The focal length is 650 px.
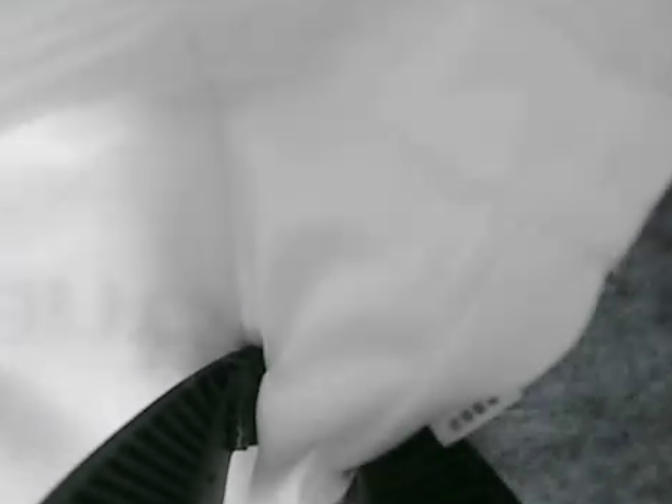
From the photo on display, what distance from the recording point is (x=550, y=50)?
12.4 cm

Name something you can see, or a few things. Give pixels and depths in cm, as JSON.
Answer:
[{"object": "white shirt", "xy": [434, 158], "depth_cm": 13.5}]

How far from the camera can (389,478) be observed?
0.405 ft

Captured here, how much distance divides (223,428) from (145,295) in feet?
0.13

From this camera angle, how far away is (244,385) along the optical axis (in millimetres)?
152

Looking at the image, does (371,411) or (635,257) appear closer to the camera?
(635,257)

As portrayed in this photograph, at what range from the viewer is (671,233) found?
0.11 m

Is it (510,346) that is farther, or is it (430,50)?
(510,346)

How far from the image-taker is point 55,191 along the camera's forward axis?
146 mm

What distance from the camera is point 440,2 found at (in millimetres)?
122

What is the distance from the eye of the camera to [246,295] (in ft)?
0.50

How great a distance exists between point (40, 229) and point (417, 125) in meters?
0.09

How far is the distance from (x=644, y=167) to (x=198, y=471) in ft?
0.35

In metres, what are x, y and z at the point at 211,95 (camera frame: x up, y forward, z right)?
(0.032, 0.134, -0.026)

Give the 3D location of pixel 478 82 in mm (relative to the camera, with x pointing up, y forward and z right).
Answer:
(33, 128, 28)

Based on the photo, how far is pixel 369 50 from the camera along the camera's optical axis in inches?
5.00

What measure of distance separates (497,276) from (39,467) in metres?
0.13
